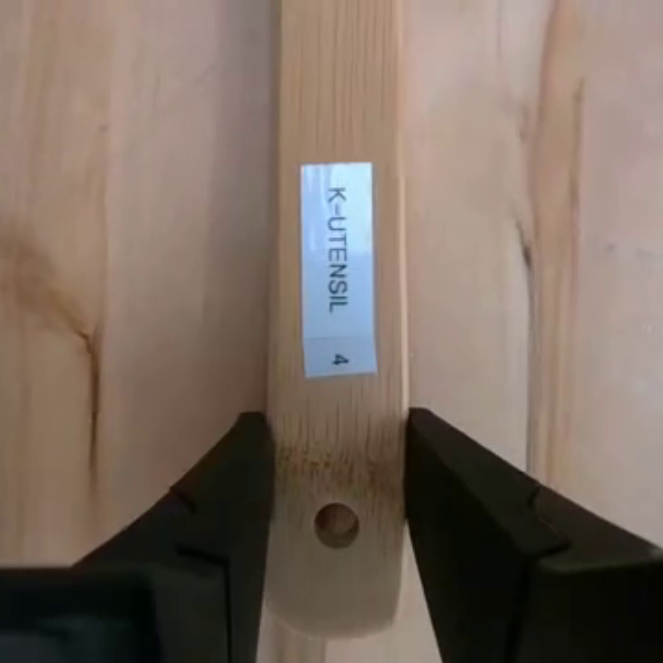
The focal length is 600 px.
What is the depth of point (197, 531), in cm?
6.3
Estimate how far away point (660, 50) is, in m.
0.106
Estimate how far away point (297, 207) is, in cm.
9.1
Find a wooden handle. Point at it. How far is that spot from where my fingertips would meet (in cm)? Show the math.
Where the fingertips would meet: at (344, 431), depth: about 10.9 cm
Wooden handle: at (337, 337), depth: about 9.0 cm
Ahead = object depth - fingertip depth = 9.0 - 10.9 = -1.9 cm
Right of the fingertips: about -0.3 cm
Down from the fingertips: about -1.7 cm
Distance = sqrt(ahead^2 + right^2 + down^2) = sqrt((-1.9)^2 + (-0.3)^2 + (-1.7)^2) = 2.6 cm
